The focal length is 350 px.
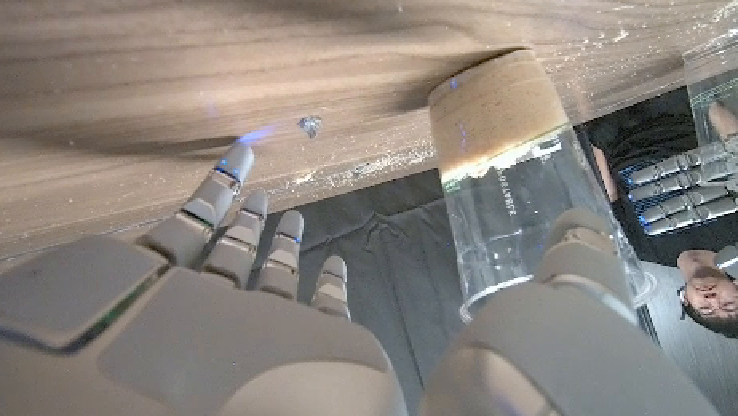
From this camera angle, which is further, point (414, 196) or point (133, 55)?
point (414, 196)

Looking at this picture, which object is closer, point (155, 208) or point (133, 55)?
point (133, 55)

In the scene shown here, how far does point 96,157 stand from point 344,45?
11.2 cm

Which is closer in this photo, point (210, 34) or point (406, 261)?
point (210, 34)

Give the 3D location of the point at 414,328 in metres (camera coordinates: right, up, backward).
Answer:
(0.091, -0.241, -0.787)

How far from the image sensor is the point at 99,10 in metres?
0.07

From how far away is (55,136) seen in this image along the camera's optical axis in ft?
0.35

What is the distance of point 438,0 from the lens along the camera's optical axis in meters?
0.12

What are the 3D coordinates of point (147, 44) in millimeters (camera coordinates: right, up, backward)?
(-56, 38, -82)

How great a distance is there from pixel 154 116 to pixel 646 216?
0.58 m

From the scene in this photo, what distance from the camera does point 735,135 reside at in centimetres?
38.2

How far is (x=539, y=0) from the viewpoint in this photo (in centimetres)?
14.4

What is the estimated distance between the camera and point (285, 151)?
234 millimetres

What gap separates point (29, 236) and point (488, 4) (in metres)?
0.31

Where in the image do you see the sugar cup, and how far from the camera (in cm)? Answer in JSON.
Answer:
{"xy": [523, 183], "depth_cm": 18.5}

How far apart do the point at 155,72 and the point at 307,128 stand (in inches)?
3.96

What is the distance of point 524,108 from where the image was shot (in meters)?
0.18

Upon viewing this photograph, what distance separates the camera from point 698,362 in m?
2.03
